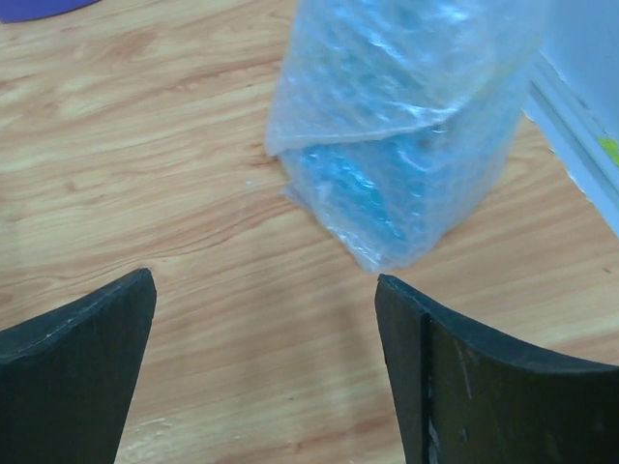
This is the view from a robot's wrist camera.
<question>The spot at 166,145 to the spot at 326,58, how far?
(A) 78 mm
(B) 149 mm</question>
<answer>B</answer>
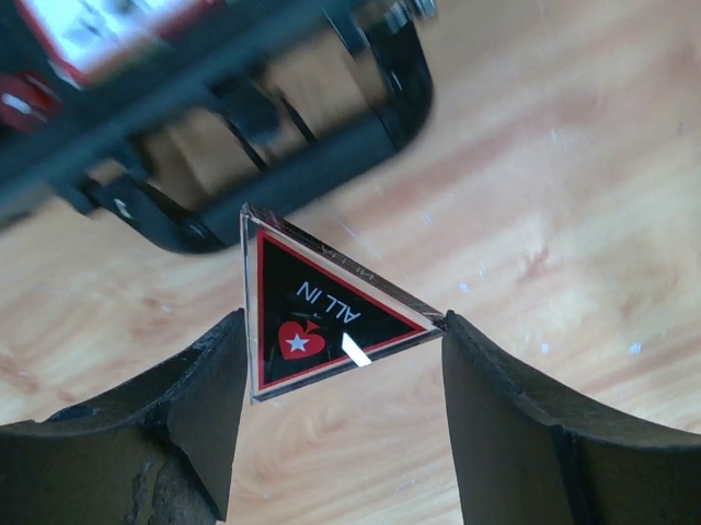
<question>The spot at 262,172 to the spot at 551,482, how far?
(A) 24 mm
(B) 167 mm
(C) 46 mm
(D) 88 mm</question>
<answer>B</answer>
